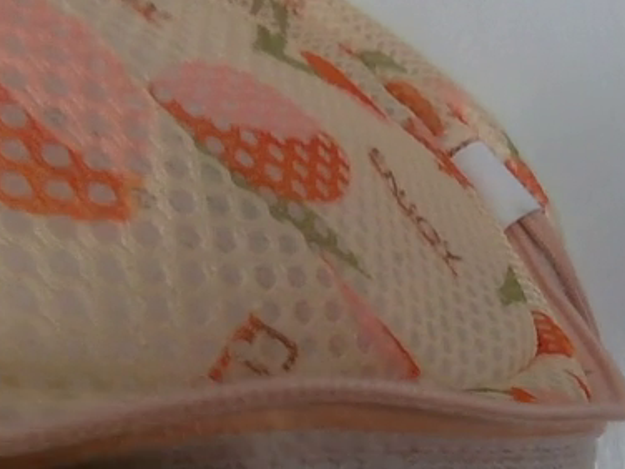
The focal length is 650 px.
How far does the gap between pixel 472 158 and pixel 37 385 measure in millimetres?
131

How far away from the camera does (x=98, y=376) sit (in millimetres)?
63

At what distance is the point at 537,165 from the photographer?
17.0 cm

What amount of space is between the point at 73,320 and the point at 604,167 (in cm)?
14.2

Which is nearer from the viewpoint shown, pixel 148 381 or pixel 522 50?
pixel 148 381

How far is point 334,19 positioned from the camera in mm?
191

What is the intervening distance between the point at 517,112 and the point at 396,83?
0.107 feet

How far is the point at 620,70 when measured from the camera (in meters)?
0.171

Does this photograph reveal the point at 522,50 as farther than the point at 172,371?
Yes

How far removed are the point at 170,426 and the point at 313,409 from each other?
1.5cm

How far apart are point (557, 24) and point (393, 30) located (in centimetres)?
4.4

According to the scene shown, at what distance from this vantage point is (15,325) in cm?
6.2

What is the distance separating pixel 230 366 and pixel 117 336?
0.040 feet

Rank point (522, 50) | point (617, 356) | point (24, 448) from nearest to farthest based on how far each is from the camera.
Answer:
point (24, 448)
point (617, 356)
point (522, 50)

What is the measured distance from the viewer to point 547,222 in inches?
6.40

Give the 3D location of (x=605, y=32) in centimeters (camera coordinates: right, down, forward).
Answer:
(7.6, -5.2, 17.5)

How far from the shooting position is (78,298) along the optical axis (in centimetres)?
6.6

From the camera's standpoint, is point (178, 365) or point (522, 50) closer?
point (178, 365)

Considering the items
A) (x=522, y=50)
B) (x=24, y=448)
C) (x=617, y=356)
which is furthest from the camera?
(x=522, y=50)

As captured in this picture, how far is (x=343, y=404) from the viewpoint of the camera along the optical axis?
6.8 cm

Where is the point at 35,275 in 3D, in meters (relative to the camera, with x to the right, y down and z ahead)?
(-0.028, 0.004, 0.065)

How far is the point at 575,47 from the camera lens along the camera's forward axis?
0.577ft

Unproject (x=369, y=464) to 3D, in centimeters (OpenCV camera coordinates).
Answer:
(0.6, 2.5, 6.8)
